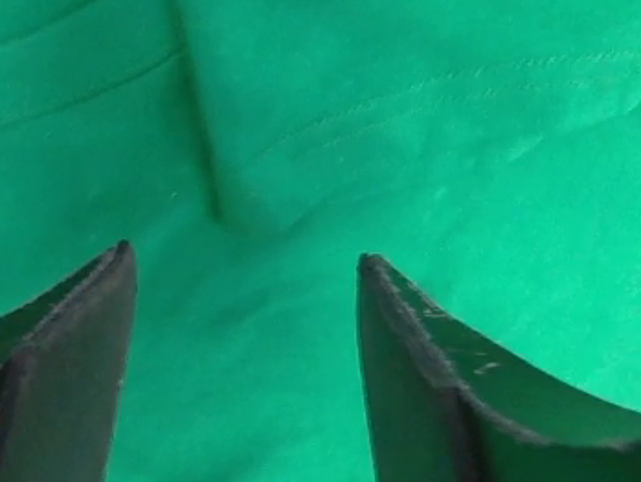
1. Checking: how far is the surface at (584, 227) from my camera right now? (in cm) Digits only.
23.8
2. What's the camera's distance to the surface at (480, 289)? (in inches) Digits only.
9.1
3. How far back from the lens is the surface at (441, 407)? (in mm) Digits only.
78
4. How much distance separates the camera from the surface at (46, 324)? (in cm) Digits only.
10.0
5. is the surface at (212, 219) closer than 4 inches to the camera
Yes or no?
No
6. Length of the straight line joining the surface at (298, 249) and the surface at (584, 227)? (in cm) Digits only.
10.1
